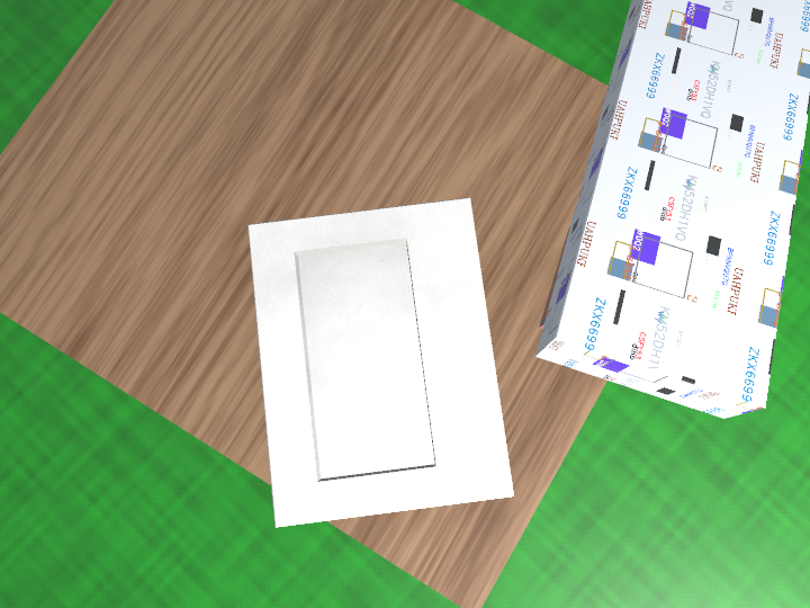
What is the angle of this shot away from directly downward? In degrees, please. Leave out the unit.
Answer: 9
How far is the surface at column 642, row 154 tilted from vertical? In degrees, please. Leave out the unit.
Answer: 80
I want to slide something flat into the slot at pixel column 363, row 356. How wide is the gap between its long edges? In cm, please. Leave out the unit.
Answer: 5.2
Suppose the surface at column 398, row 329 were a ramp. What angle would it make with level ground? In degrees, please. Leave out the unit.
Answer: 0
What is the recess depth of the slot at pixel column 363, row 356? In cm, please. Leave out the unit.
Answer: 1.1
